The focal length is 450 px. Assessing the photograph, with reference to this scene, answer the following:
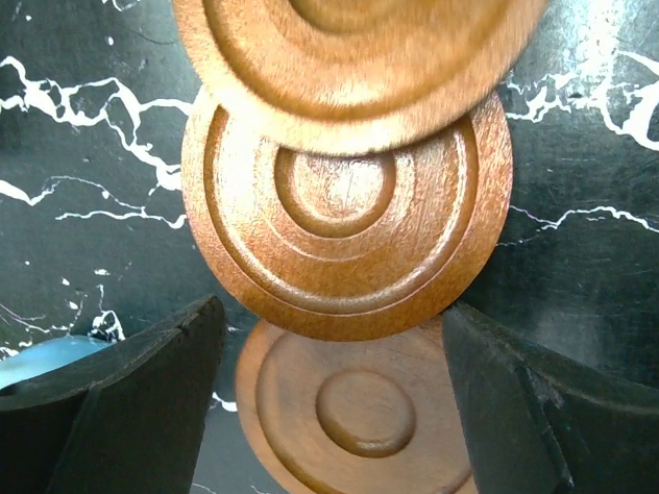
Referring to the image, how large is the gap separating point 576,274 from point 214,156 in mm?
127

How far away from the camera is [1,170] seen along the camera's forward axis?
8.21 inches

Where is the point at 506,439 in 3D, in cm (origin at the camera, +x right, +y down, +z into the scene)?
(3.7, 4.0, 9.3)

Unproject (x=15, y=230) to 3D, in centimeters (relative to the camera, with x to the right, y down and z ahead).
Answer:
(-15.0, -0.8, 21.6)

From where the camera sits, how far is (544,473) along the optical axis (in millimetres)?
76

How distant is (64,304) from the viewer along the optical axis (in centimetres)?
22.0

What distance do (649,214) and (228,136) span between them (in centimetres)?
13.5

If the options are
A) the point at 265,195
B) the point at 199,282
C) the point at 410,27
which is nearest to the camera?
the point at 410,27

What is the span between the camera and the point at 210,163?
0.501 ft

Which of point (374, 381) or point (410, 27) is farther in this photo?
point (374, 381)

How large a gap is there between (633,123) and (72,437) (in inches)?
6.19

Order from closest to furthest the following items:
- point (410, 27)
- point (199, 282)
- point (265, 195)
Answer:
point (410, 27) → point (265, 195) → point (199, 282)

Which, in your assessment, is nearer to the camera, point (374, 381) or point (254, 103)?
point (254, 103)

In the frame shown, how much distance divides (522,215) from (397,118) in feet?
0.185

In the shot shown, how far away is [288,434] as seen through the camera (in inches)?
6.85

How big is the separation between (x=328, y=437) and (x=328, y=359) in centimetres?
3.2

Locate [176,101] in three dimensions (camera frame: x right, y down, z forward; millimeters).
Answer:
(-58, -55, 173)

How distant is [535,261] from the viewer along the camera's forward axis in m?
0.150

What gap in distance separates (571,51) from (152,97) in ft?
0.482

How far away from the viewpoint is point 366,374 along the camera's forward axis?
0.162m

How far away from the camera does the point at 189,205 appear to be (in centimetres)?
15.7

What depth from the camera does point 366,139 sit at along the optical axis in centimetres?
12.7

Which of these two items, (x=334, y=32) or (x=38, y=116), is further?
(x=38, y=116)
